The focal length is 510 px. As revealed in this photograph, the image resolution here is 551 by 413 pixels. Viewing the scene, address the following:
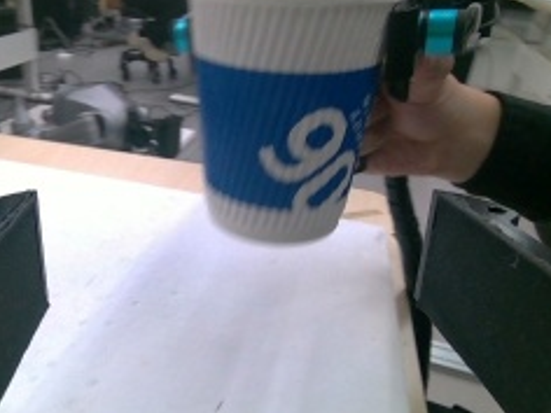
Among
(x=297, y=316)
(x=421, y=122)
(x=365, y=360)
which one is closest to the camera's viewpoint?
(x=421, y=122)

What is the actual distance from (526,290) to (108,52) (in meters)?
3.939

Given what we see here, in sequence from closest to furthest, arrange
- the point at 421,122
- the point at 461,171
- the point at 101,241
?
1. the point at 421,122
2. the point at 461,171
3. the point at 101,241

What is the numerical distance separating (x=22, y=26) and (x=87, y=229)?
9.055ft

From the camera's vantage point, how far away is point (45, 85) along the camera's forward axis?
282.0cm

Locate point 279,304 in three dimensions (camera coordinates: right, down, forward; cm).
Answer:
(0.1, 7.7, 40.1)

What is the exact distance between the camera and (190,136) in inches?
93.17

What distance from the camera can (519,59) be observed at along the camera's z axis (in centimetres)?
358.5

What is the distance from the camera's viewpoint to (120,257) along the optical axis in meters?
0.421

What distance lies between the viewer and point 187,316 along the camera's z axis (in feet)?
1.214

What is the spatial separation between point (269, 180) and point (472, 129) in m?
0.180

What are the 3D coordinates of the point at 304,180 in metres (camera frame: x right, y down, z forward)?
(0.010, -0.009, 0.185)

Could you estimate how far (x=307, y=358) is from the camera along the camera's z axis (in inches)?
13.90

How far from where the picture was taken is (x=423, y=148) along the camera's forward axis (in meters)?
0.318

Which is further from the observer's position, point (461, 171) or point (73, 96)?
point (73, 96)

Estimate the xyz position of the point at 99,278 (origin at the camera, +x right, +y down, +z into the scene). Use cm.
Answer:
(-14.2, 5.9, 39.1)

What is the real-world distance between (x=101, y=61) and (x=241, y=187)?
3.589m

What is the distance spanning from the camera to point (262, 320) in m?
0.381

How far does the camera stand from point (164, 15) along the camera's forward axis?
313.4 centimetres

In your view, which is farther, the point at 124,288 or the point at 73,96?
the point at 73,96

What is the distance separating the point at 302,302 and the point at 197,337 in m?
0.095

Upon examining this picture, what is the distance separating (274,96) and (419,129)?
157 mm

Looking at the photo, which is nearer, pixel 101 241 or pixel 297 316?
pixel 297 316
